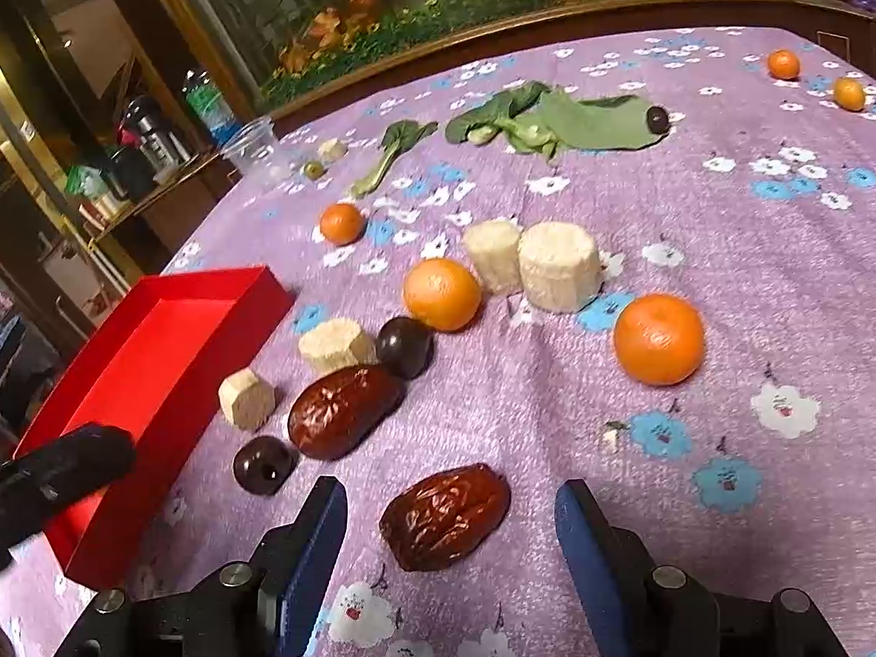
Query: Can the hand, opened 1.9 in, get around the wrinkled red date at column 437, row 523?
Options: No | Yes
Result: Yes
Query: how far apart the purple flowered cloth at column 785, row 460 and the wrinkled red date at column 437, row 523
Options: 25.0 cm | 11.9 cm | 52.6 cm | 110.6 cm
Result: 11.9 cm
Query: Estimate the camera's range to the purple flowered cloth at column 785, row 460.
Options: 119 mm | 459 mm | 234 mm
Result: 119 mm
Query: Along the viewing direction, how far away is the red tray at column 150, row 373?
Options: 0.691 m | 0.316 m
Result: 0.316 m
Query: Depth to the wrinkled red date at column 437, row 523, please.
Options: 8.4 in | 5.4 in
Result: 5.4 in
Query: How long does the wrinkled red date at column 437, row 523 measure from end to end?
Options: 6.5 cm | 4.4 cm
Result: 4.4 cm
